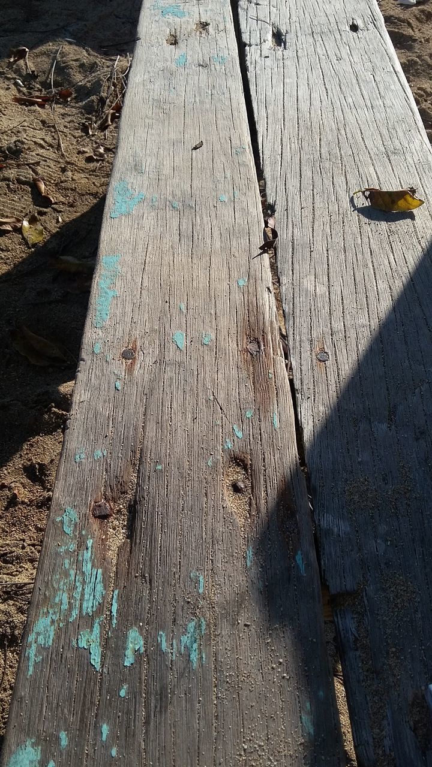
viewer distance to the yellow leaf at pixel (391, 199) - 29 inches
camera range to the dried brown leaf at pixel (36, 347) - 43 inches
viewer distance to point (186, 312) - 26 inches
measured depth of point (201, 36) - 36 inches
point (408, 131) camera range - 31 inches
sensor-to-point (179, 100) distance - 33 inches
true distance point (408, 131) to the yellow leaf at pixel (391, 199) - 4 inches
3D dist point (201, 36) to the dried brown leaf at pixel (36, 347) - 17 inches
